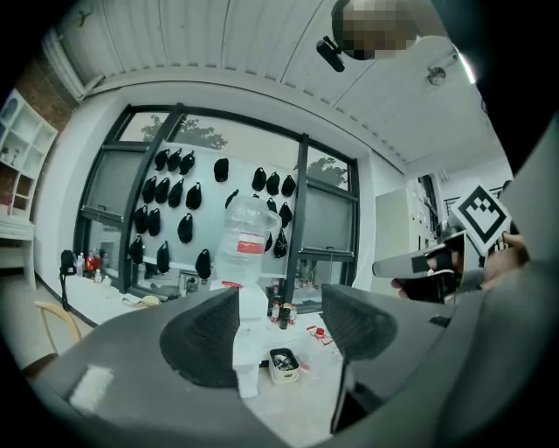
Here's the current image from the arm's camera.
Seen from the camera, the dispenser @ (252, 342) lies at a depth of 58.2 centimetres.
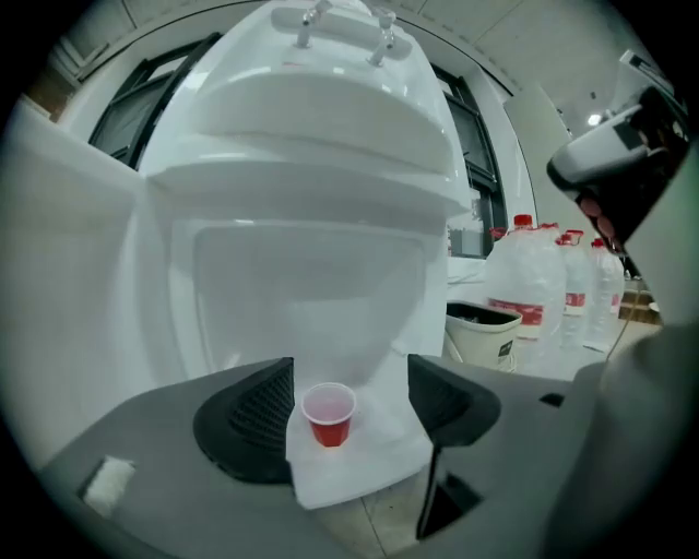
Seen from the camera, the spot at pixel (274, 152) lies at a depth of 8.1 centimetres.
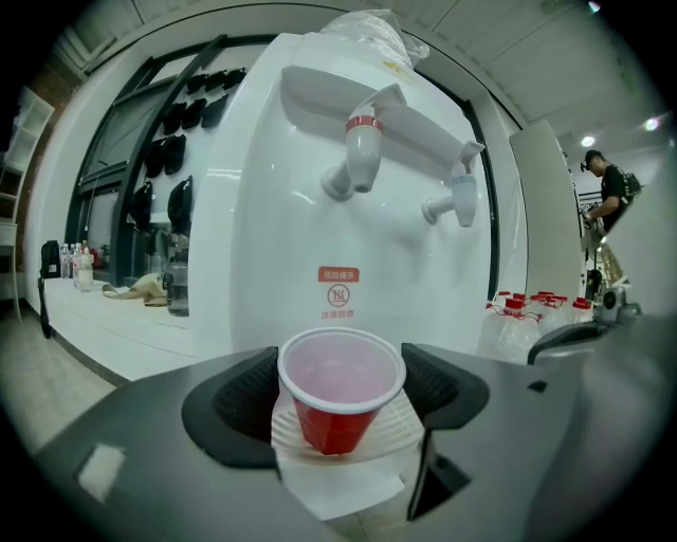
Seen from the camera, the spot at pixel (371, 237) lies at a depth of 14.0 centimetres.
